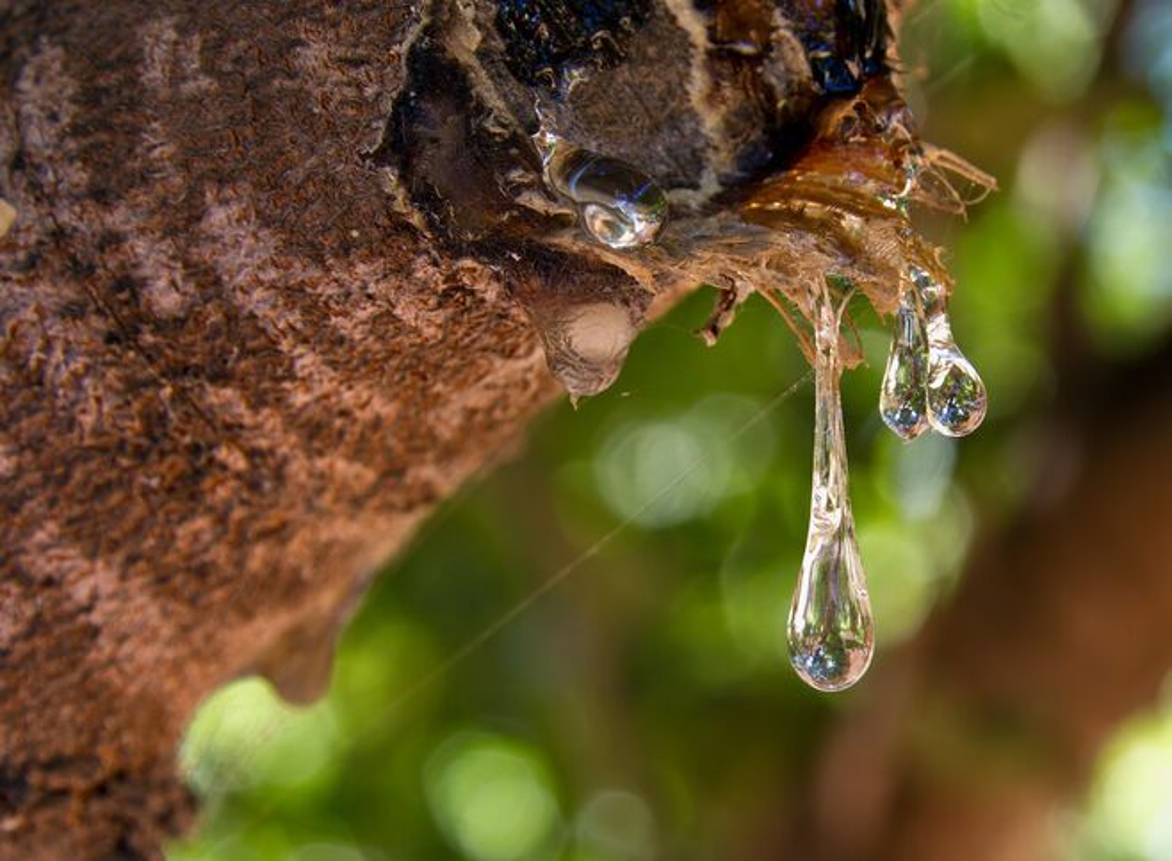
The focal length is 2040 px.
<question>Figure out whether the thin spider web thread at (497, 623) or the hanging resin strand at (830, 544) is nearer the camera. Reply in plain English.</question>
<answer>For the hanging resin strand at (830, 544) versus the thin spider web thread at (497, 623), closer to the camera is the hanging resin strand.</answer>
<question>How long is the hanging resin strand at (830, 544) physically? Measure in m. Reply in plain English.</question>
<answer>Lengthwise, the hanging resin strand at (830, 544) comes in at around 0.033 m.</answer>
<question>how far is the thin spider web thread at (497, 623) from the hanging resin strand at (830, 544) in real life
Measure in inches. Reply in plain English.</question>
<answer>The thin spider web thread at (497, 623) lies at a distance from the hanging resin strand at (830, 544) of about 3.1 in.</answer>
